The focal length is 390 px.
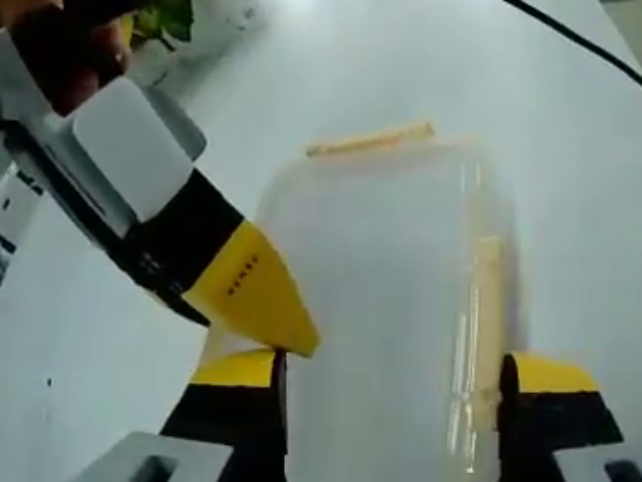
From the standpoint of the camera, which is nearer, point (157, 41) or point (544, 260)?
point (544, 260)

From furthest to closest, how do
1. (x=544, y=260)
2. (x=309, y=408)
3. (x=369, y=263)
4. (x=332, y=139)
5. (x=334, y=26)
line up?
(x=334, y=26) > (x=332, y=139) > (x=369, y=263) > (x=309, y=408) > (x=544, y=260)

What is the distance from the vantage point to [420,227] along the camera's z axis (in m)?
0.225

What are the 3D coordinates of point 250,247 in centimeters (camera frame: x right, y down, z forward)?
(-1.9, 0.2, 10.2)

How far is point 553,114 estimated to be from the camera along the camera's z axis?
20.9cm

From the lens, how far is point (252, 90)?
0.445 meters

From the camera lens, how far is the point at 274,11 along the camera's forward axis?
1.965ft

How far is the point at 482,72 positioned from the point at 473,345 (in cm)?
21.1

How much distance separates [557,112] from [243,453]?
25.3 centimetres

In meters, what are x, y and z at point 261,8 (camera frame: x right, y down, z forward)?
(-0.136, -0.447, 0.660)

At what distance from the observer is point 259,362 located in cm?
11.1

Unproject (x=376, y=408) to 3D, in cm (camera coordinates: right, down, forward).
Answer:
(2.5, 8.7, 18.5)

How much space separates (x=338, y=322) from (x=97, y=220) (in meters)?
0.159

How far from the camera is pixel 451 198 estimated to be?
223 millimetres

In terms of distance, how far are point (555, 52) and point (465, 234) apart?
174mm

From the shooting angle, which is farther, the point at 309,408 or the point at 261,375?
the point at 309,408

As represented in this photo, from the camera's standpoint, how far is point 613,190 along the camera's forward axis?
0.542ft

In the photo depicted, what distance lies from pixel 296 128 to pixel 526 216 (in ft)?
0.745

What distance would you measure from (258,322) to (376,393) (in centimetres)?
10.9

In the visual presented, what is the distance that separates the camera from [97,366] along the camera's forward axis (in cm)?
33.3

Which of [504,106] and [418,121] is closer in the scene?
[504,106]

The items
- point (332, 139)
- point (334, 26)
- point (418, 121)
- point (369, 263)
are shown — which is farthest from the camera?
point (334, 26)

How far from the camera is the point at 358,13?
42.6 centimetres
